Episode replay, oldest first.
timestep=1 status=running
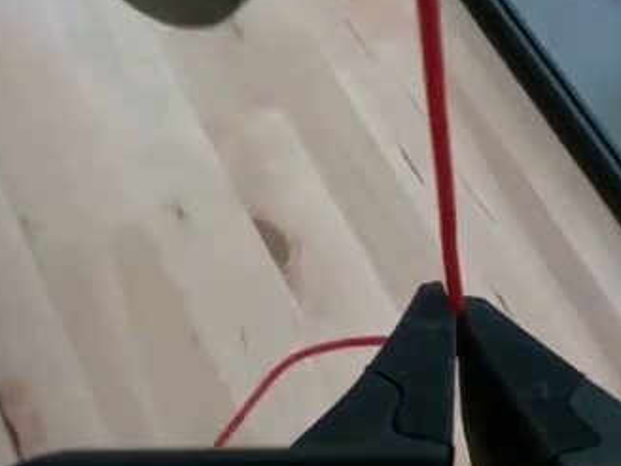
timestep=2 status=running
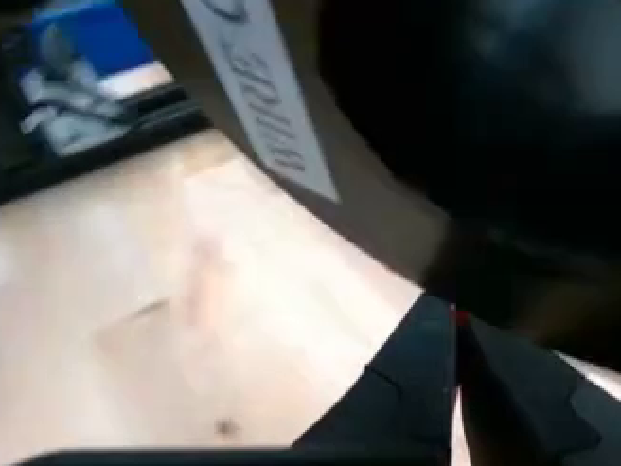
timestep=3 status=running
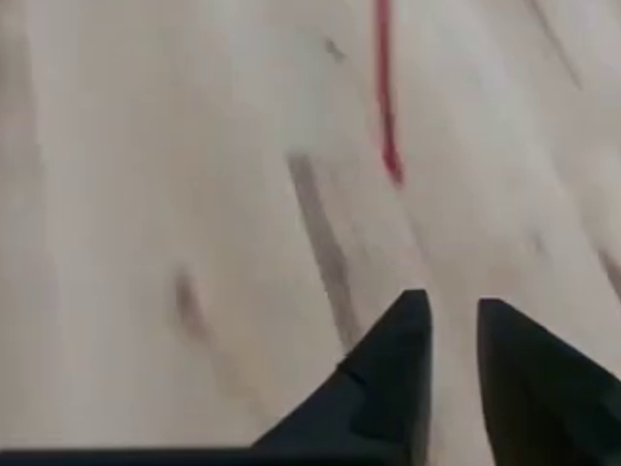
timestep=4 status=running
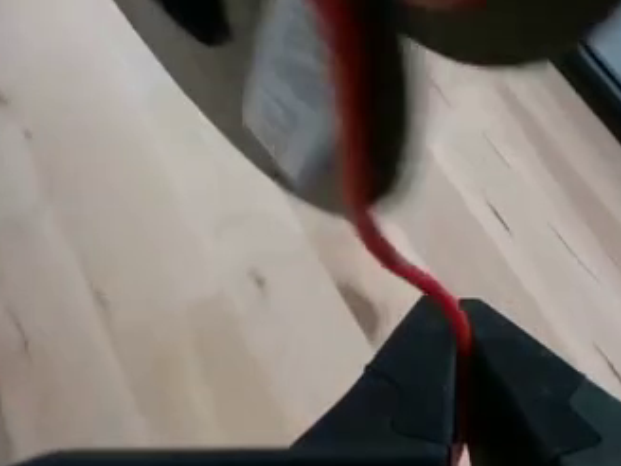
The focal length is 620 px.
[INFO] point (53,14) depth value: 30.2 cm
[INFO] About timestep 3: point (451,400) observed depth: 22.6 cm
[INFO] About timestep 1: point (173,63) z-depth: 31.3 cm
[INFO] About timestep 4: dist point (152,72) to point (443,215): 15.4 cm
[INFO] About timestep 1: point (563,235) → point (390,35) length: 16.4 cm
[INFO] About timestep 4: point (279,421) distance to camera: 22.3 cm
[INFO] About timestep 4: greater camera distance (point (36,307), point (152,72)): point (152,72)
